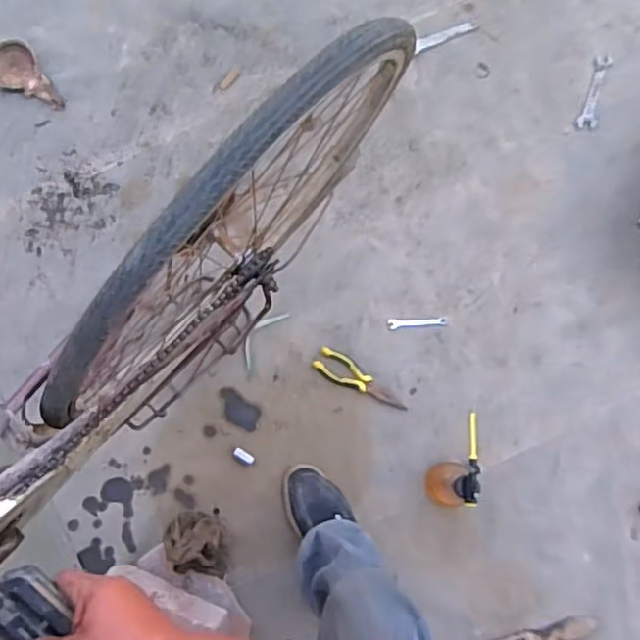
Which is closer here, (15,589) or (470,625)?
(15,589)

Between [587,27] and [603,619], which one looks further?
[587,27]

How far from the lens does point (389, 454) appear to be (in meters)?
1.265

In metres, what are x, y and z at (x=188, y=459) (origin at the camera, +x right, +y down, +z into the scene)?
(-0.255, 0.265, 1.207)

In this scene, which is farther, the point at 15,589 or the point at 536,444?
the point at 536,444

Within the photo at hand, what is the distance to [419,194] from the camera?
1.360 m

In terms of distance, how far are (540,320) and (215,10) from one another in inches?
34.51

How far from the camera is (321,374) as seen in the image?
1.271m

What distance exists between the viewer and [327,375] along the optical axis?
127.1 cm

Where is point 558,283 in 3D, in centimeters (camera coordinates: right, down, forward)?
(43.0, -6.4, 136.9)

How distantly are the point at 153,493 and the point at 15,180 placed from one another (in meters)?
0.671

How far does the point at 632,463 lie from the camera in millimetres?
1320

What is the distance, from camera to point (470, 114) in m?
1.411

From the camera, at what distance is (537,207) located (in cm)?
137.4

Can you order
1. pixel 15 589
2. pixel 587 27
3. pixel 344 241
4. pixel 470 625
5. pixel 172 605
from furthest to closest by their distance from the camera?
pixel 587 27, pixel 344 241, pixel 470 625, pixel 172 605, pixel 15 589

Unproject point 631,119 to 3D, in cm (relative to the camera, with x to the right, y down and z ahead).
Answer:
(58.6, -38.9, 146.4)

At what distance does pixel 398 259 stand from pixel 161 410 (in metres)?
0.549

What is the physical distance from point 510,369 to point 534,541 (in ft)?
1.027

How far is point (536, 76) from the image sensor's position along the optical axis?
4.754 feet

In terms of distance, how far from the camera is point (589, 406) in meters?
1.325

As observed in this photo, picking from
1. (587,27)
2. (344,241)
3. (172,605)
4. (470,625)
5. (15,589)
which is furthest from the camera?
(587,27)

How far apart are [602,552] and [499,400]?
0.319 metres

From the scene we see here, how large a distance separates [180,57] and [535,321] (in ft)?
2.812
